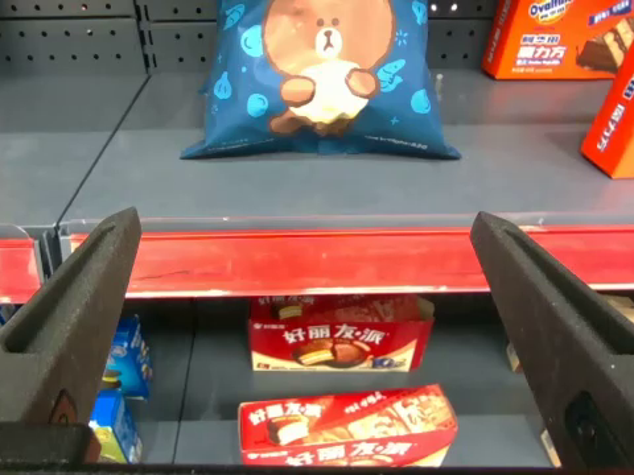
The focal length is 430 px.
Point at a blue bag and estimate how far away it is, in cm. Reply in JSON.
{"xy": [320, 86], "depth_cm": 31.3}
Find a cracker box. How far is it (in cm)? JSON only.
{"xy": [378, 428], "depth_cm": 49.9}
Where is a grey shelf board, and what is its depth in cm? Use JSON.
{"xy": [522, 177], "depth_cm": 31.6}
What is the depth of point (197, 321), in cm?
75.3
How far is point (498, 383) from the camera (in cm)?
67.3
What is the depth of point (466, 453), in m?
0.597
